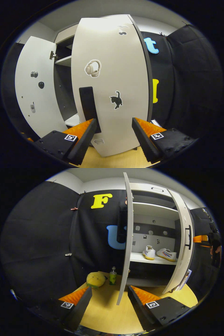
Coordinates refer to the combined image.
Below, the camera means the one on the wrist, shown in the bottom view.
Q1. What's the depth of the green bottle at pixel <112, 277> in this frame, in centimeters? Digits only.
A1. 61.3

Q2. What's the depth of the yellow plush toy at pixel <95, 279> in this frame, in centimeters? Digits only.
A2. 55.5

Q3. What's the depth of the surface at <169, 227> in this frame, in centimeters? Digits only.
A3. 56.1

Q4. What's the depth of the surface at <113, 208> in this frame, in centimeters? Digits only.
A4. 75.5

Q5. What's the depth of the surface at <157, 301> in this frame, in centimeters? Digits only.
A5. 6.7

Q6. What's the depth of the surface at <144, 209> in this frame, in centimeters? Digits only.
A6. 48.7

